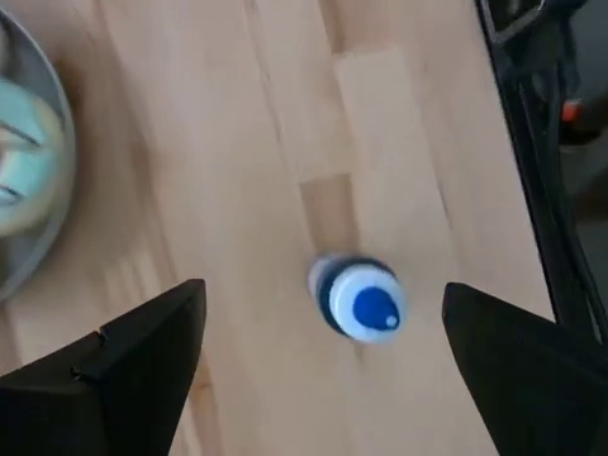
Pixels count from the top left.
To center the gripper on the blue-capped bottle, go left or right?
right
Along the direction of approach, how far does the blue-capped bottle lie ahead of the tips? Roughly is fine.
about 39 mm
